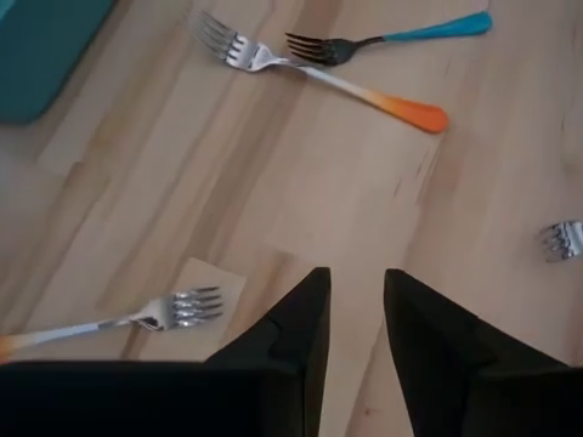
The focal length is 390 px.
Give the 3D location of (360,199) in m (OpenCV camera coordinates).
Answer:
(0.049, -0.013, 0.275)

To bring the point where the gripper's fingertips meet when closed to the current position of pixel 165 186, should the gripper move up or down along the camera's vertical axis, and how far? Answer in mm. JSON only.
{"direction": "up", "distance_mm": 42}

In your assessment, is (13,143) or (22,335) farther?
(13,143)

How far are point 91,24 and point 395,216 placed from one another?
0.247m

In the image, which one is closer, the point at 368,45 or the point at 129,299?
the point at 129,299

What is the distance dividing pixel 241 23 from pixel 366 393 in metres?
0.281

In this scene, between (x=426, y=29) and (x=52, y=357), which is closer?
(x=52, y=357)

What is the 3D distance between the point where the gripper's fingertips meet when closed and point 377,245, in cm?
16.4

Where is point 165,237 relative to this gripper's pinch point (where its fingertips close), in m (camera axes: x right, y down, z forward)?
(-0.102, -0.008, 0.158)

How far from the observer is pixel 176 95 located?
29.0 centimetres

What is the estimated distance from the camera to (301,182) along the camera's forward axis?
277 millimetres

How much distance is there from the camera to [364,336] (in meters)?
0.254

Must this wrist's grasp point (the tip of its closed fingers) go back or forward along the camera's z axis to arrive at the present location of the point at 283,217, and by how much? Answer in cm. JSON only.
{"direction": "forward", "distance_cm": 16.3}

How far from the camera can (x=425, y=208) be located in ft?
0.900

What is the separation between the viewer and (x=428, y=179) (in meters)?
0.279

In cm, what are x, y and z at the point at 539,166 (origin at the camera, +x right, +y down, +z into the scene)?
(19.0, -4.0, 28.4)

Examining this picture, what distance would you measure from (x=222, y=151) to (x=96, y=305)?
0.419 feet

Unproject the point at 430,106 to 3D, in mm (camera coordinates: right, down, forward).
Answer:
(106, -85, 290)

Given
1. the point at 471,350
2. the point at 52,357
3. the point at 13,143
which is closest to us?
the point at 471,350

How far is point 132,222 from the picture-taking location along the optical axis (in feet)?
0.879

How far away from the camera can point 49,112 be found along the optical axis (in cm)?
28.4

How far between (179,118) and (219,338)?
6.05 inches

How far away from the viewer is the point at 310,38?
0.303m

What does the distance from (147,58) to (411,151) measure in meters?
0.204

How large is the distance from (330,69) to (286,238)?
13.5 centimetres

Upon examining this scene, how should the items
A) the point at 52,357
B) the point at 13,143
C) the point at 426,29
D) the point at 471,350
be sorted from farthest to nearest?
the point at 426,29 > the point at 13,143 > the point at 52,357 > the point at 471,350

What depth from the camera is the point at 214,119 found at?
286 mm
